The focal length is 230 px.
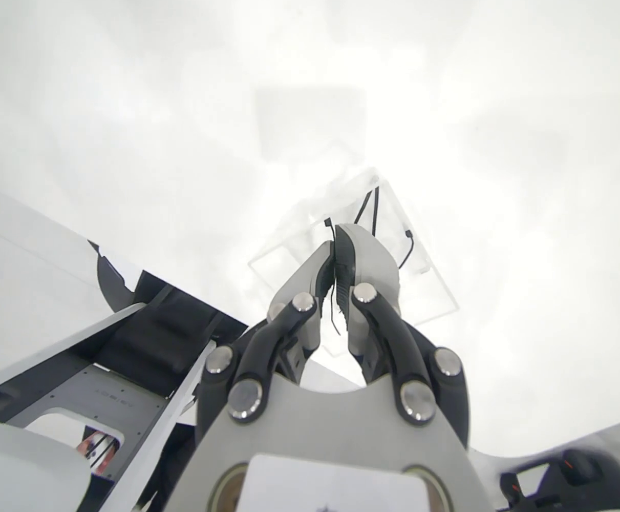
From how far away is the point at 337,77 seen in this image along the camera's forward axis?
11.8cm

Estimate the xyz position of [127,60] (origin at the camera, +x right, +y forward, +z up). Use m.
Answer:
(-0.106, 0.137, 0.115)

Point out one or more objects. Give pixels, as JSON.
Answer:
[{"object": "thin black zip tie", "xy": [333, 312]}]

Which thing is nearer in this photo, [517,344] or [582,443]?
[517,344]

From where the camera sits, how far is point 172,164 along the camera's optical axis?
16.5 cm

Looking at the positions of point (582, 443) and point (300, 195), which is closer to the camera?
point (300, 195)

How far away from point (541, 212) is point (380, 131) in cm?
11.8

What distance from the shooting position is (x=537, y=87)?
0.100 metres

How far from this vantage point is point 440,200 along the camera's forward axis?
0.460 ft

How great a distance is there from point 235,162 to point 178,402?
47.6cm

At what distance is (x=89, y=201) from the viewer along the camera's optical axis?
0.195m

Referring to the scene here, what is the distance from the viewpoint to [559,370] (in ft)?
0.633

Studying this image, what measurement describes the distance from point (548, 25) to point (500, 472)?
7.836 ft

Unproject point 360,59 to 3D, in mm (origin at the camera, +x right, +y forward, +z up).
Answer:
(27, 111, 105)

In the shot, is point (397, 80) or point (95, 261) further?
point (95, 261)

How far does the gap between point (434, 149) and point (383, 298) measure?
0.334 feet

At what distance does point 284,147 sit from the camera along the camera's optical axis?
0.472 ft

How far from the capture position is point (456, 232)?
5.86 inches
